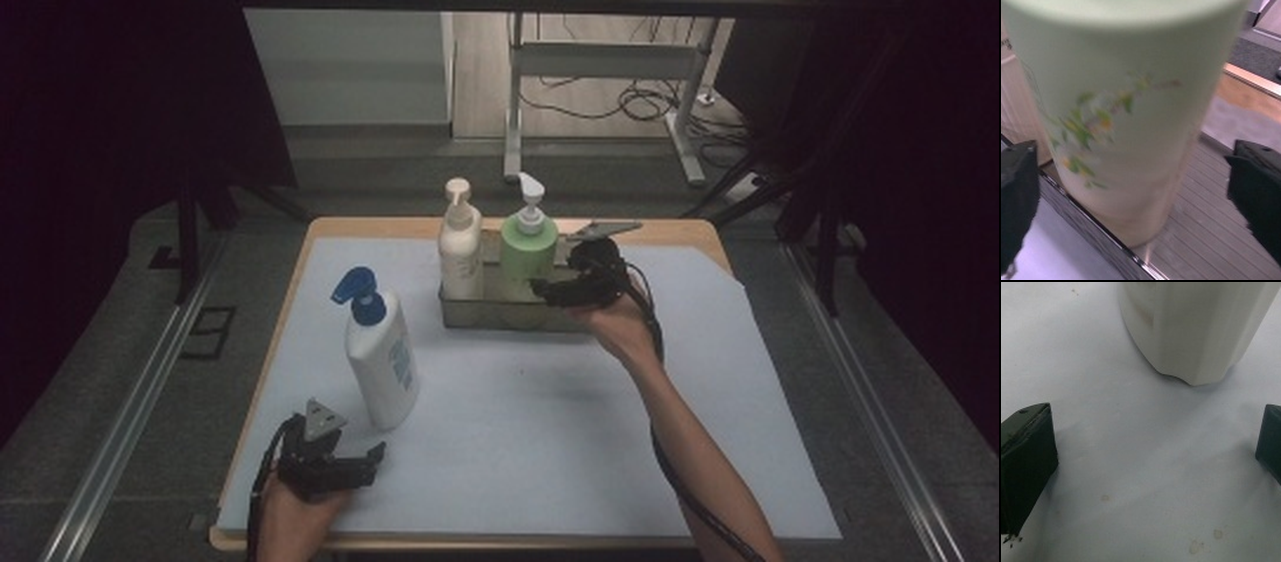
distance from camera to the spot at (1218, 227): 8.8 inches
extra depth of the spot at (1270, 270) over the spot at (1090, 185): 3.2 inches
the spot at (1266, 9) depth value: 62.4 inches
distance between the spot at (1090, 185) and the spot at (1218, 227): 5.3 inches
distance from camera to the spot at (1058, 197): 6.6 inches
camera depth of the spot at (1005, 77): 6.2 inches
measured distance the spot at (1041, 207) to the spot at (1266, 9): 68.4 inches
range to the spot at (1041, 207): 8.7 inches
